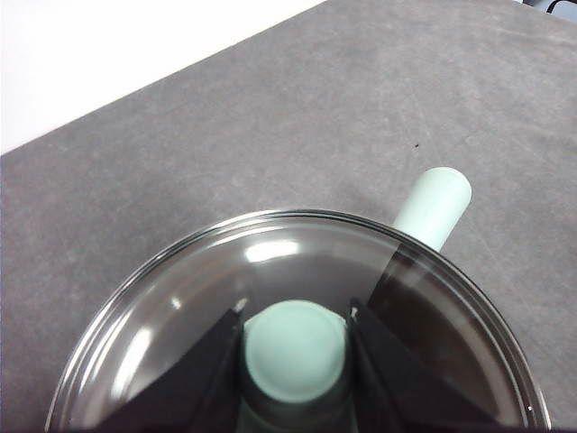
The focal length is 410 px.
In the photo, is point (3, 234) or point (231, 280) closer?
point (231, 280)

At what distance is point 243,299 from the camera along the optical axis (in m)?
0.173

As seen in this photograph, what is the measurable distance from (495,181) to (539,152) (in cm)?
7.0

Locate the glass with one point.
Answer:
(170, 316)

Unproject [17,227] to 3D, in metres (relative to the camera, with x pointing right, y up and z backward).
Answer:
(-0.243, -0.010, -0.360)

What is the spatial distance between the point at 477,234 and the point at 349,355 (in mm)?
296

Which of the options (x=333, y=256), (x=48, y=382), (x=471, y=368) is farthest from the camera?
(x=48, y=382)

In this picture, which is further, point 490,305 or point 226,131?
point 226,131

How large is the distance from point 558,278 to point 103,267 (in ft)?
1.212

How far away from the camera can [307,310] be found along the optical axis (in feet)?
0.336

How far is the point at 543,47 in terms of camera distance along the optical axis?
539 mm

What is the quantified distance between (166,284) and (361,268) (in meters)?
0.082

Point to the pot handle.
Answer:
(434, 206)

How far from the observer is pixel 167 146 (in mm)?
421

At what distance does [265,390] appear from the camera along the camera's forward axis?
0.091 metres

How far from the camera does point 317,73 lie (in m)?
0.500

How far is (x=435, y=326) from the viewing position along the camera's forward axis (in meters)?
0.165

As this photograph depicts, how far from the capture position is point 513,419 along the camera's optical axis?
0.473 ft

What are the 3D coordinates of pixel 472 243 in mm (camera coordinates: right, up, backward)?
(152, -23, -353)
